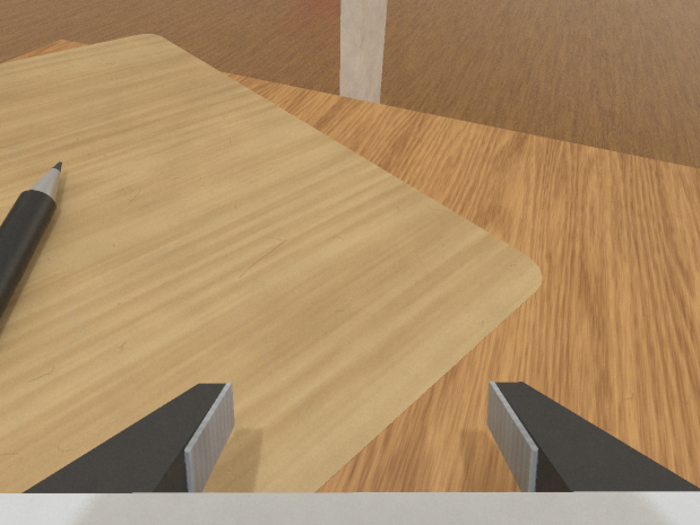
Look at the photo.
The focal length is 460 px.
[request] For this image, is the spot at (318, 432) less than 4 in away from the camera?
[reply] No
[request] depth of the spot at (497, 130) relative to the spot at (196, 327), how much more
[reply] About 5.3 in further away.
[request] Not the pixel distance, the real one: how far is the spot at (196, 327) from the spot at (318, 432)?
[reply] ~2.8 in
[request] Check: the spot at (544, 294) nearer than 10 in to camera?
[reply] Yes
